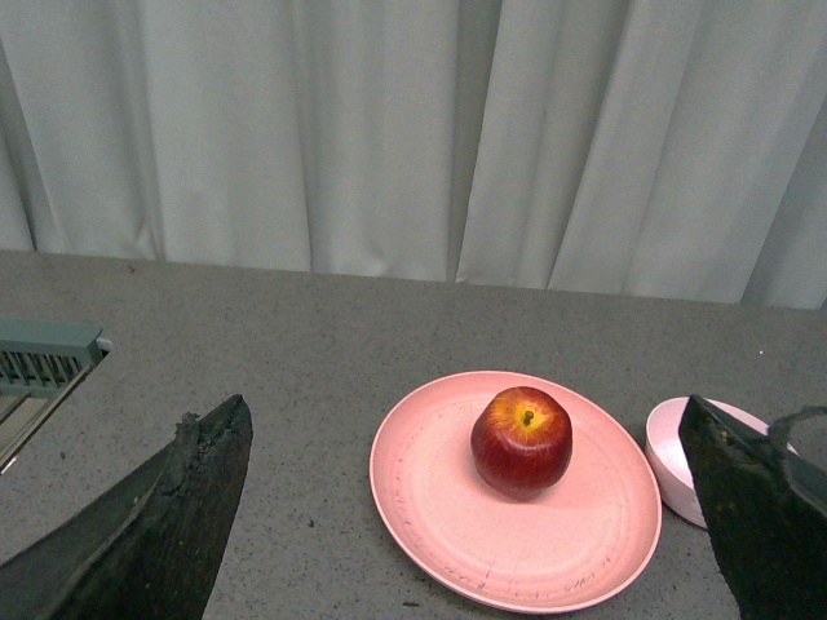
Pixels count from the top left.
Which has the larger depth value, the grey slotted fixture located at (47, 355) or the plate located at (558, 552)?
The grey slotted fixture.
In three-dimensional space, how far apart are the grey slotted fixture located at (47, 355) and the plate located at (558, 552)?
574 millimetres.
how wide would u say the apple located at (521, 435) is
74 millimetres.
